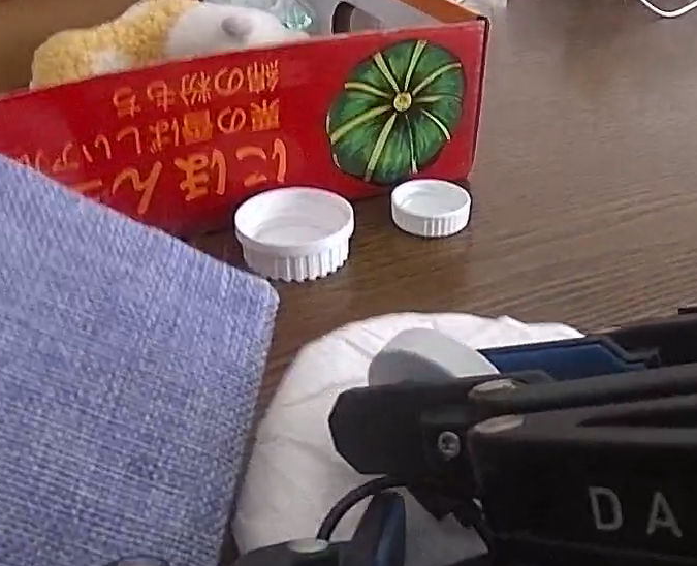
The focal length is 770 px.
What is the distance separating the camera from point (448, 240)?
28.4 cm

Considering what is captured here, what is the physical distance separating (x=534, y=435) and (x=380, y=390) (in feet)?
0.17

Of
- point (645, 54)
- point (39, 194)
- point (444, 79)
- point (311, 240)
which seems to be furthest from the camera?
point (645, 54)

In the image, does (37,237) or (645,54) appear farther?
(645,54)

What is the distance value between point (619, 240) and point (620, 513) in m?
0.22

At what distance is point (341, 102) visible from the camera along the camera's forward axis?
0.913 feet

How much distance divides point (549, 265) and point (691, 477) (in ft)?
0.66

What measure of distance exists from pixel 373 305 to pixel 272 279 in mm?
36

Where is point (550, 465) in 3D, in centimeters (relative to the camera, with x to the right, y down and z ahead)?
(2.5, 2.2, 9.1)

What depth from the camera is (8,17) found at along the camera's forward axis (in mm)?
407

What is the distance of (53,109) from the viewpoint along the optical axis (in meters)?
0.23

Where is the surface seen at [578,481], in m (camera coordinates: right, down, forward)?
(0.027, 0.024, 0.088)

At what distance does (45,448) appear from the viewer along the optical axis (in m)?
0.14

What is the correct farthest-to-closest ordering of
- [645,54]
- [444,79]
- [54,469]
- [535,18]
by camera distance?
[535,18] > [645,54] > [444,79] > [54,469]

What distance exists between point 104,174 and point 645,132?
0.27 meters

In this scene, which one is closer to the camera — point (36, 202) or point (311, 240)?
point (36, 202)

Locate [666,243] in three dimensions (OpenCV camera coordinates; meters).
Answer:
(0.123, -0.017, 0.284)

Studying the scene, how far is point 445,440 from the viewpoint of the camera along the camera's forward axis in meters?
0.13

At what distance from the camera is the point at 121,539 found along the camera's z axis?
0.14 m

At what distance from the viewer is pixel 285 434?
170 millimetres

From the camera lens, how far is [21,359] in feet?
0.49

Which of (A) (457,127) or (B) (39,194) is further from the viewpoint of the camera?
(A) (457,127)

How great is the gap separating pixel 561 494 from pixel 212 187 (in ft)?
0.69
